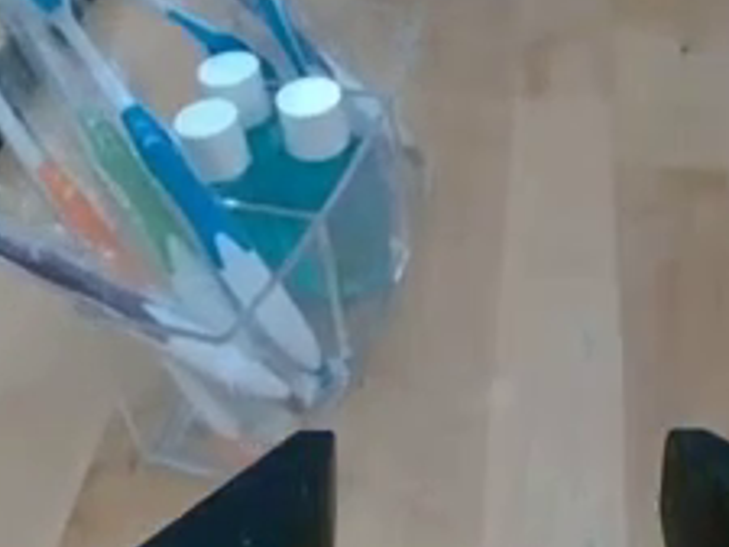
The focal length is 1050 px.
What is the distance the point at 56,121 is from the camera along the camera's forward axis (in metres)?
0.320

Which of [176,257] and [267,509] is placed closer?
[267,509]

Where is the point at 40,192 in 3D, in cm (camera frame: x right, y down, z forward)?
(-9.7, -2.4, 31.8)

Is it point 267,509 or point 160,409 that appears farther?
point 160,409

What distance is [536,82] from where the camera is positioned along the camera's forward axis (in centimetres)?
50.9

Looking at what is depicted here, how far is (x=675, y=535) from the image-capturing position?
0.100 m

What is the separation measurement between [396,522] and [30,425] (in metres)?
0.146

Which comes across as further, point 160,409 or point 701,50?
point 701,50

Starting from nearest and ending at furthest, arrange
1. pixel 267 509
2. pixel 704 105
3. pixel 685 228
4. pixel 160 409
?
pixel 267 509
pixel 160 409
pixel 685 228
pixel 704 105

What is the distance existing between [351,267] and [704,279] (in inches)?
5.46

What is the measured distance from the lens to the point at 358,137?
0.368 meters

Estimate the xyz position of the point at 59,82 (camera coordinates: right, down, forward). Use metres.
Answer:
(-0.091, -0.057, 0.316)

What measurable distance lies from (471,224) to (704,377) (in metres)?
0.120

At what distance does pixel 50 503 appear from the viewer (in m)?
0.370

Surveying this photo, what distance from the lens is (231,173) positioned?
358mm

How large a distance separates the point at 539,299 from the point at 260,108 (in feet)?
0.426

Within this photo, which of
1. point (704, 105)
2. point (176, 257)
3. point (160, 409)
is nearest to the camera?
point (176, 257)

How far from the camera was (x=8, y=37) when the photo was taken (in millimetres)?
306

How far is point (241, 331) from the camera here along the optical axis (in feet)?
1.096

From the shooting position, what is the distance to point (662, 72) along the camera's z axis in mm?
500

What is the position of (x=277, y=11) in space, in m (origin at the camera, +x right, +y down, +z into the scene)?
(-0.030, -0.092, 0.371)

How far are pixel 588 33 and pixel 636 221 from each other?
14.3cm

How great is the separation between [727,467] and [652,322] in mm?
309
